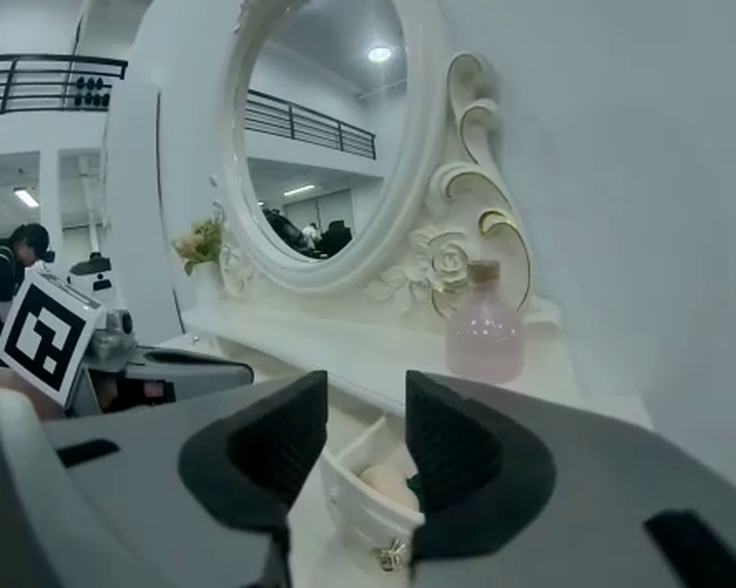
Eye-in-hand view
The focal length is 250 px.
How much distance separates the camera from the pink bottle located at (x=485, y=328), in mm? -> About 209 mm.
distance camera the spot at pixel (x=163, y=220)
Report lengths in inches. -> About 38.0 in.
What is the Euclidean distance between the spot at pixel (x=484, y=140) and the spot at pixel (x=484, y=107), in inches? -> About 1.4 in.
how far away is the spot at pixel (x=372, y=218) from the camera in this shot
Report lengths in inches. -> About 12.0 in.
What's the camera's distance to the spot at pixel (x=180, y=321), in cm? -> About 109.5 cm.
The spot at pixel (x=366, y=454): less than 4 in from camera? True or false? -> False.
